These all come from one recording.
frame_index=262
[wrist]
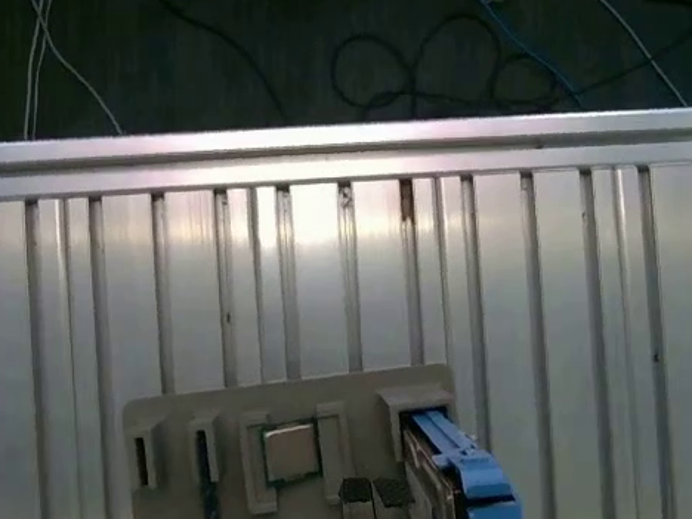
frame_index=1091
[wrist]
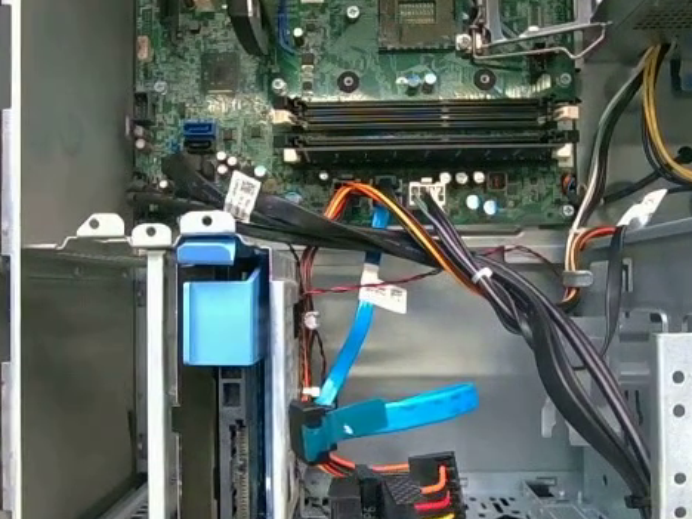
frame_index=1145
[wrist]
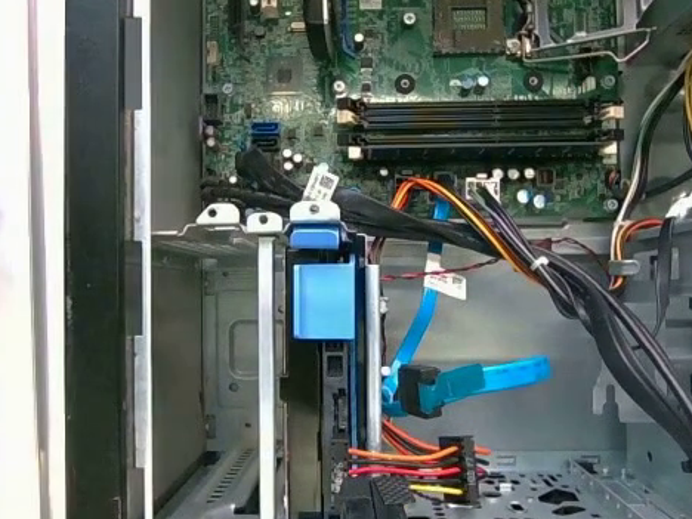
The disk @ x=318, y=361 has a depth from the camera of 0.208 m.
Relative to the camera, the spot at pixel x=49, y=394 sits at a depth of 0.364 m.
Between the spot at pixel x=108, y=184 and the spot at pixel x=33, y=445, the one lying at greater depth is the spot at pixel x=33, y=445.
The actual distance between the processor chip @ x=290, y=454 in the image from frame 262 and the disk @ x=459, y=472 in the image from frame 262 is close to 0.156 m.
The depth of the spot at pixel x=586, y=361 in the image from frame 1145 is 0.355 m.
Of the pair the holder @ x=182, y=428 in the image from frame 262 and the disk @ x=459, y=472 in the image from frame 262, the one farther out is the holder.
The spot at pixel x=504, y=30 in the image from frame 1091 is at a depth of 0.326 m.
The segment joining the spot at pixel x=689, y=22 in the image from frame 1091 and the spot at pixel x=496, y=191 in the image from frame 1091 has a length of 0.121 m.
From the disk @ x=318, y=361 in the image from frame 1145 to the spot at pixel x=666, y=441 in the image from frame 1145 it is 0.201 m.
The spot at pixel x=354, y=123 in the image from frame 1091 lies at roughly 0.316 m from the camera.
